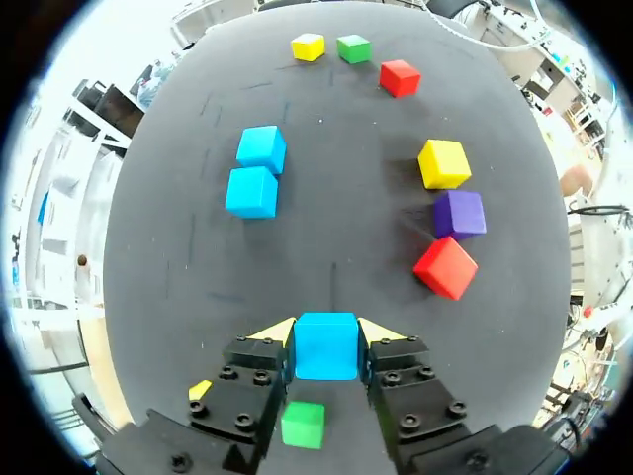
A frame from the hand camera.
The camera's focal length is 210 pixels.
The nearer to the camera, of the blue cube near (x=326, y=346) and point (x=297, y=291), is the blue cube near (x=326, y=346).
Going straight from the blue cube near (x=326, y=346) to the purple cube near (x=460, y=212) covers 0.119 metres.
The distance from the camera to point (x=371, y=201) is 0.157 metres.
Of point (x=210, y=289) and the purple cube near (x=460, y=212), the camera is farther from point (x=210, y=289).
